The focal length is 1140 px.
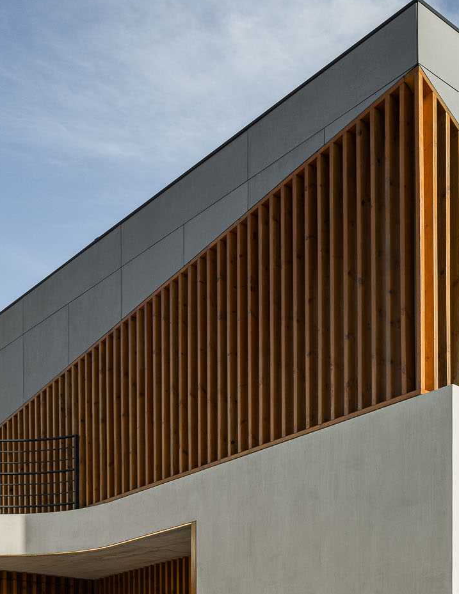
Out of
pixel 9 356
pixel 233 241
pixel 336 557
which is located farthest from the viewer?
pixel 9 356

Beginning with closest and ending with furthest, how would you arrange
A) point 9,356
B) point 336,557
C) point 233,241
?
point 336,557, point 233,241, point 9,356

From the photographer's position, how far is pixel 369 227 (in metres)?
12.3

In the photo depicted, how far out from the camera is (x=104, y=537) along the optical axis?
15777mm

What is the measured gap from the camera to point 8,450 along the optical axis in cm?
2009

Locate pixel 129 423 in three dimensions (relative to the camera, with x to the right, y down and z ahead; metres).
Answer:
(-1.43, 1.83, 16.53)

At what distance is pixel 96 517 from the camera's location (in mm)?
15951

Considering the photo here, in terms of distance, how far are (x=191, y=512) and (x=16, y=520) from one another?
354 cm

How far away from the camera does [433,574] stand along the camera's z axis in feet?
34.1

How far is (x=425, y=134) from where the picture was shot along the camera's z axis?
12058 millimetres

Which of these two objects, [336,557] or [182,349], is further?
[182,349]

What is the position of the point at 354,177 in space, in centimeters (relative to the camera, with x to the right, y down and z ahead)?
(141, -134, 1275)

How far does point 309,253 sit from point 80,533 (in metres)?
5.67

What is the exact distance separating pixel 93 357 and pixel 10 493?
3479 millimetres

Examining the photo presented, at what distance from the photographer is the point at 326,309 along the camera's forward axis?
12.8 metres

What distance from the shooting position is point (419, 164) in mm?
11794

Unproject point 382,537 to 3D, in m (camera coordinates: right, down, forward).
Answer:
(1.51, 2.37, 11.07)

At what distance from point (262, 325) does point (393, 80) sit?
11.2ft

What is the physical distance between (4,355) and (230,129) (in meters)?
7.33

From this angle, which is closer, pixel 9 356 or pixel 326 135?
pixel 326 135

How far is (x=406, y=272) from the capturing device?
462 inches

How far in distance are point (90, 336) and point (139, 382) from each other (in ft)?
6.23
